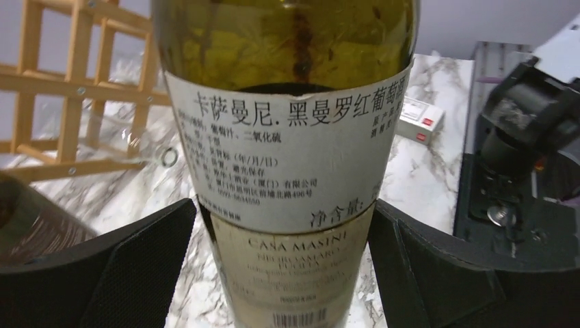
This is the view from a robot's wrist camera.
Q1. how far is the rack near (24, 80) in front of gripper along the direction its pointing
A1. About 19.0 cm

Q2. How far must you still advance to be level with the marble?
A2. About 17.7 cm

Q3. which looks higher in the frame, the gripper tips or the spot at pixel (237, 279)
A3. The gripper tips

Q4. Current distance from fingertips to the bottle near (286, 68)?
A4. About 9.6 cm

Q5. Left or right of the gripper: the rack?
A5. Left

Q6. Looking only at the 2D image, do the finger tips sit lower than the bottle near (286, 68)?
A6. Yes

